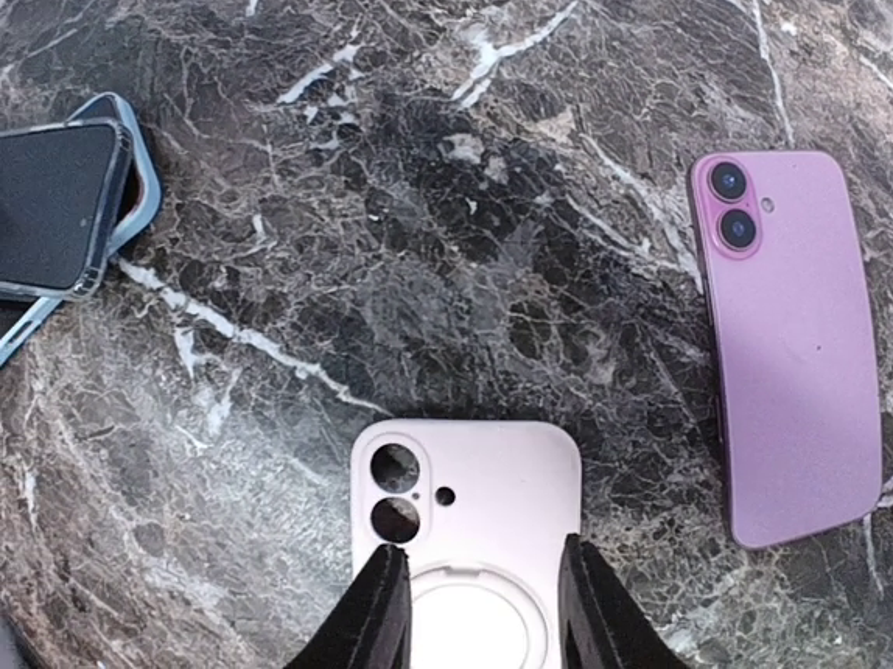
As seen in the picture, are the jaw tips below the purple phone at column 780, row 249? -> Yes.
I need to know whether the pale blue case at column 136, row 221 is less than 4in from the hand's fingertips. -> No.
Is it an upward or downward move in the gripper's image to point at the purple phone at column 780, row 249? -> In this camera frame, the fingers aim at the purple phone at column 780, row 249 once they move up.
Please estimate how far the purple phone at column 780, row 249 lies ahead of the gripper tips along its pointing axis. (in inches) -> Looking down the gripper's axis, the fingertips are behind the purple phone at column 780, row 249 by 4.0in.
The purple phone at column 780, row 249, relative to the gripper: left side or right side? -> The purple phone at column 780, row 249 lies to the gripper's right.
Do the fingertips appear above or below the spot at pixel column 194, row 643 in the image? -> The fingertips appear above the spot at pixel column 194, row 643 in the image.
